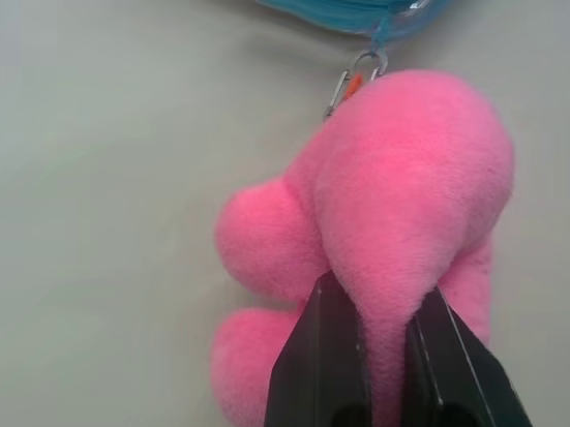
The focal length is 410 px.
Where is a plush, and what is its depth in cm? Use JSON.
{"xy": [391, 201], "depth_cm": 7.2}
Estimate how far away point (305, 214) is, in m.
0.093
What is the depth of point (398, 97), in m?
0.084
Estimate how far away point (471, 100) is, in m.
0.085
